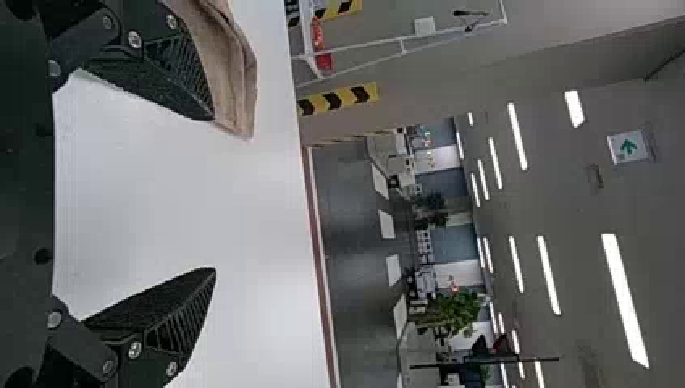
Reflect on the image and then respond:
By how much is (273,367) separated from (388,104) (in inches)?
88.00

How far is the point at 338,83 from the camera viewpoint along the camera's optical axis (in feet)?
7.547

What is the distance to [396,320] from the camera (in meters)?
6.578

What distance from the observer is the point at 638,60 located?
7.451 feet

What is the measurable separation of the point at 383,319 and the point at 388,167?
420.0 cm

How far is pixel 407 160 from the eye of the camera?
361.22 inches

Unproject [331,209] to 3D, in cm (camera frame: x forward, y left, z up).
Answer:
(375.2, 16.8, -17.9)

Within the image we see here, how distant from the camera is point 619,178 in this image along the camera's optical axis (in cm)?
315.4

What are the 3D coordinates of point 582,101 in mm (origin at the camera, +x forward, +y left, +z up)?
(3610, -2437, 950)

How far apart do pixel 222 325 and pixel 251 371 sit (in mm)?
71

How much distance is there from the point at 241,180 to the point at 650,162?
337.0 cm

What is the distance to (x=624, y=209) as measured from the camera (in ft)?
10.374

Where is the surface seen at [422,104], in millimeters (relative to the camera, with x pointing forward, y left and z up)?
(2533, -540, 638)

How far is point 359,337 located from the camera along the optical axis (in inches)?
154.06

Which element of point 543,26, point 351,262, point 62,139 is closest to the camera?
point 62,139

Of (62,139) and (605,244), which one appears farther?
(605,244)

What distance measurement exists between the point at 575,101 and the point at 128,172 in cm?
443.8

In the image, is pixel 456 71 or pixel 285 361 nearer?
pixel 285 361

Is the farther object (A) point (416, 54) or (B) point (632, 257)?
(B) point (632, 257)

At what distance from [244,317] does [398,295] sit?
732.8 centimetres

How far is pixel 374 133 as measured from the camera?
118.40 inches

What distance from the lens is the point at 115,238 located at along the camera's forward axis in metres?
0.239

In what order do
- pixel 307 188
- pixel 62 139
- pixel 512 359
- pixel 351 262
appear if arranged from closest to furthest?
pixel 62 139, pixel 307 188, pixel 351 262, pixel 512 359
